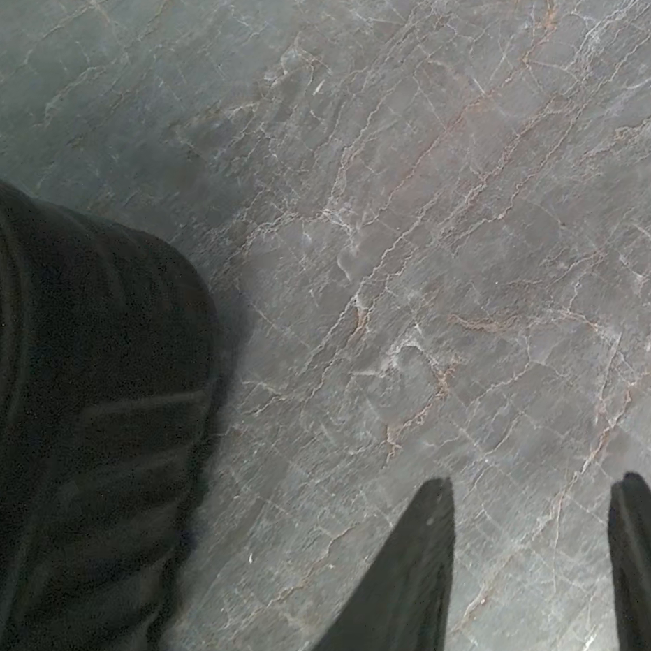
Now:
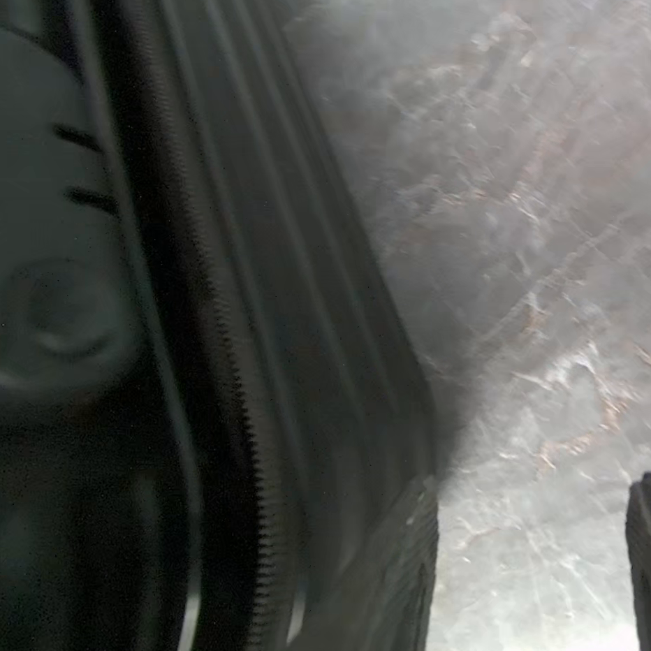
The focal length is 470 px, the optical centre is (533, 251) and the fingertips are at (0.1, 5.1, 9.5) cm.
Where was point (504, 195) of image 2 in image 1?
[316, 212]
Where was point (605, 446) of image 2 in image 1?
[442, 412]
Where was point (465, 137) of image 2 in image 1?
[270, 167]
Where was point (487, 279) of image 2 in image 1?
[312, 294]
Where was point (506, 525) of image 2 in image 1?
[365, 517]
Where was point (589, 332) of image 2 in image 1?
[413, 315]
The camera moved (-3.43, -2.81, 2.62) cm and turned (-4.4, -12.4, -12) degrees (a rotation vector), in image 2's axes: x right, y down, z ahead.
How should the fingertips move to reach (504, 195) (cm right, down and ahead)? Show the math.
In image 1: (316, 212)
Lens distortion: small
Without the rotation = (316, 212) rotated by (4.4, 12.4, 12) degrees = (443, 148)
Parallax in x = 443 - 504 = -61 px
Pixels from centre = 443 - 533 = -90 px
Depth = (focal length × move right - pixels from centre × move ahead) / parallax = (470 × (-3.43) - (-90) × 2.62) / (-61) = (-1612.1 - (-235.8)) / (-61) = -1376.3 / (-61) = 22.6 cm
Right of the camera ≈ -1.4 cm
Down from the camera ≈ -2.5 cm
From the fingertips = (right, down, depth) - fingertips = (-1.4, -2.5, 22.6) - (0.1, 5.1, 9.5) = (-1.5, -7.6, 13.1) cm
Between the fingers? no
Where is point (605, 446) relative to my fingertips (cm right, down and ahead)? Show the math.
In image 1: (442, 412)
Lens distortion: small
Without the rotation = (442, 412) rotated by (4.4, 12.4, 12) degrees = (519, 359)
Parallax in y = 359 - 446 = -87 px
Pixels from centre = 359 - 251 = 108 px
Depth = (focal length × move down - pixels from centre × move ahead) / parallax = (470 × (-2.81) - 108 × 2.62) / (-87) = (-1320.7 - 282.96) / (-87) = -1603.66 / (-87) = 18.4 cm
Right of the camera ≈ 2.8 cm
Down from the camera ≈ 7.2 cm
From the fingertips = (right, down, depth) - fingertips = (2.8, 7.2, 18.4) - (0.1, 5.1, 9.5) = (2.7, 2.1, 8.9) cm
Between the fingers? no
